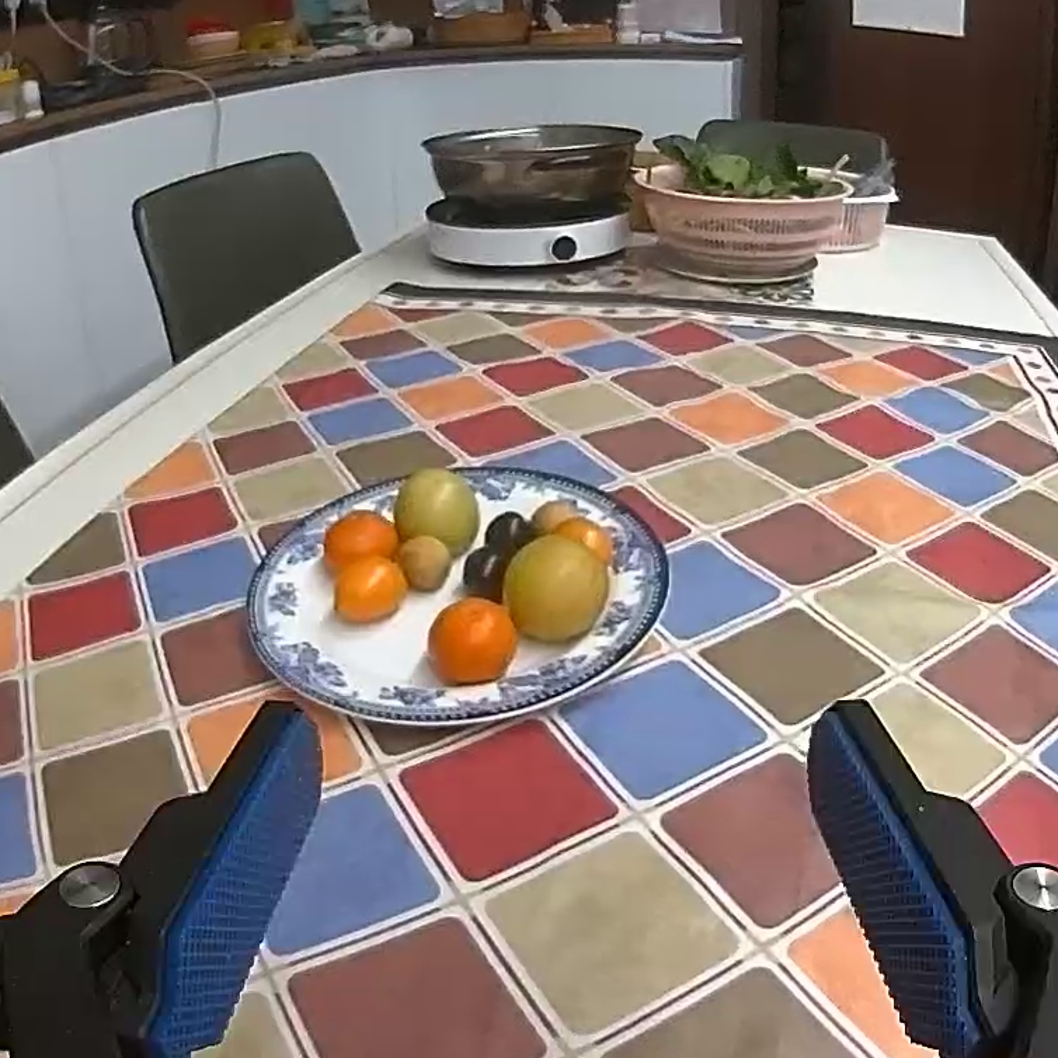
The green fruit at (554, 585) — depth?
About 39.1 centimetres.
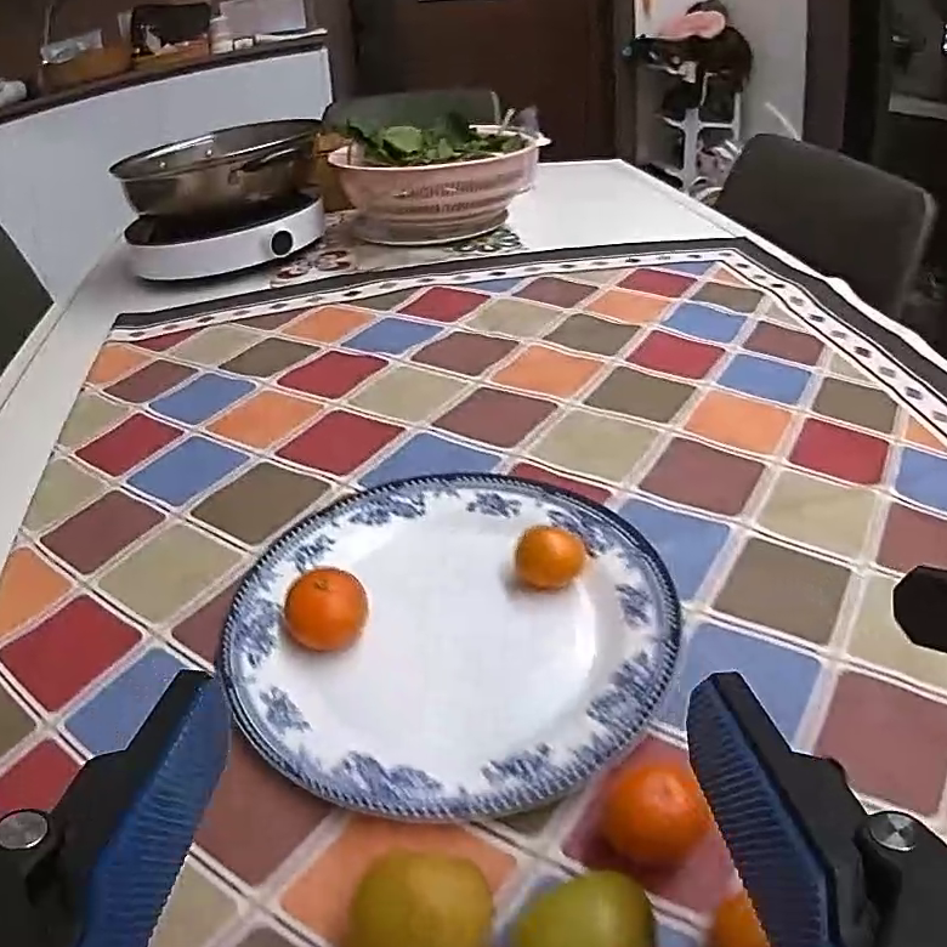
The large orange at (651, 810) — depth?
About 23.8 centimetres.
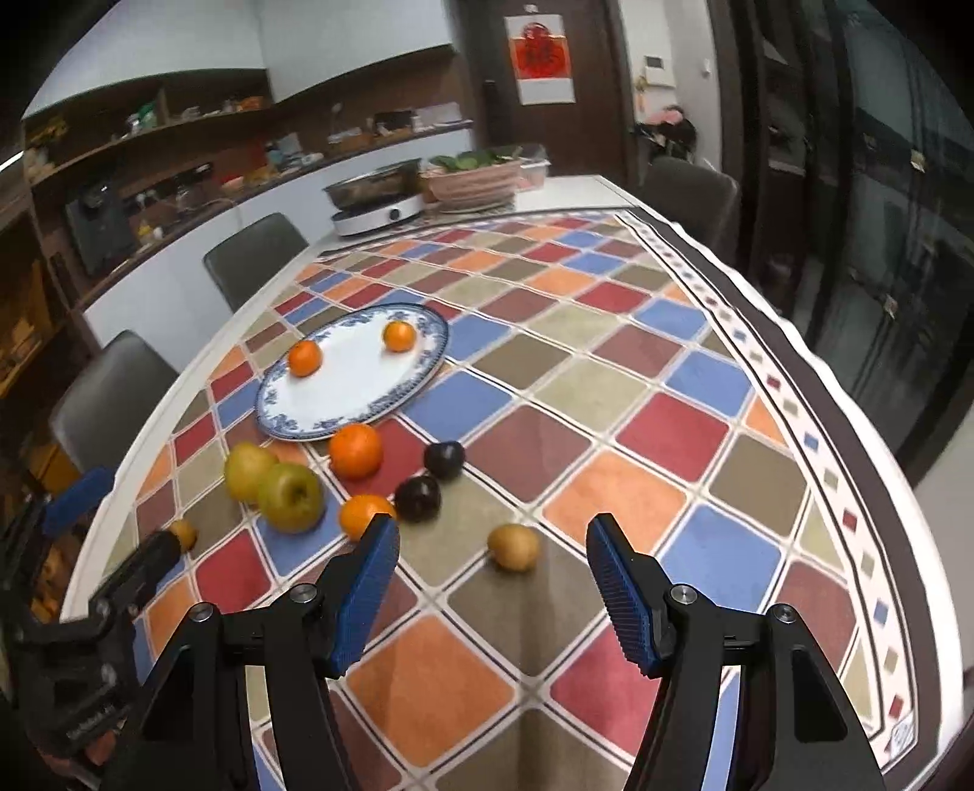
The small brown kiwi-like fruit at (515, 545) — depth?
About 18.4 centimetres.
